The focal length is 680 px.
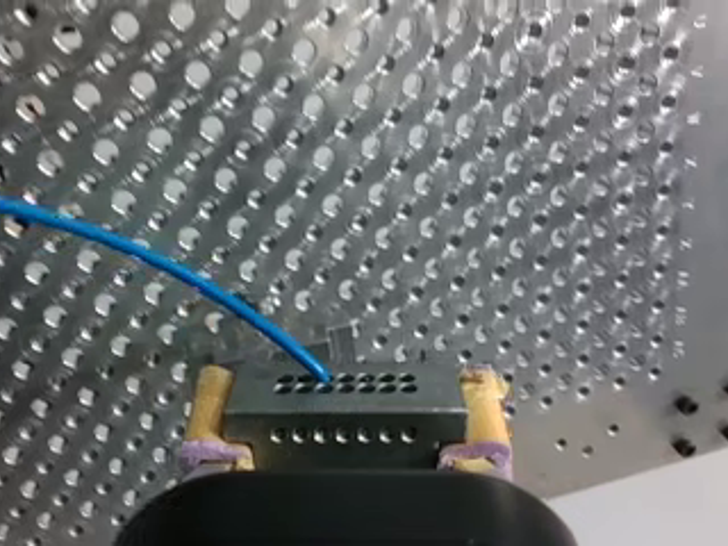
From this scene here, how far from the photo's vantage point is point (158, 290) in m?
0.291

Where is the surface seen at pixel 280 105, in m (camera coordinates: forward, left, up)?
(0.271, 0.033, 0.066)

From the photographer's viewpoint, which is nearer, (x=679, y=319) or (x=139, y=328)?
(x=139, y=328)

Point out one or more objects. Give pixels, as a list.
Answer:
- black rectangular connector (344, 415)

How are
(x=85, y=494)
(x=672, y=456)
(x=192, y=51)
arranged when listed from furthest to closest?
(x=672, y=456) → (x=85, y=494) → (x=192, y=51)

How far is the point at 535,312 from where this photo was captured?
0.341 meters

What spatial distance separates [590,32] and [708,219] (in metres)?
0.116

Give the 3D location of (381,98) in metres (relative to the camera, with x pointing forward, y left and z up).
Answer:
(0.281, -0.007, 0.071)

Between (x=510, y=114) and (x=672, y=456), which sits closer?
(x=510, y=114)

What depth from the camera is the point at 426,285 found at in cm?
32.1

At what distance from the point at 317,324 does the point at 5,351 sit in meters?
0.133

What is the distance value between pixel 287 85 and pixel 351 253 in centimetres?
7.8

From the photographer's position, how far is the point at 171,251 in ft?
0.936

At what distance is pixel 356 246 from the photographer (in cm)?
30.4

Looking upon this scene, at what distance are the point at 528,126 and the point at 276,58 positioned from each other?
0.371 ft

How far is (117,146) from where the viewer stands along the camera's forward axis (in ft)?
0.861

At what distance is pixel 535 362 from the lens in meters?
0.353

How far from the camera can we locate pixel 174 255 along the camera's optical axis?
0.939 feet
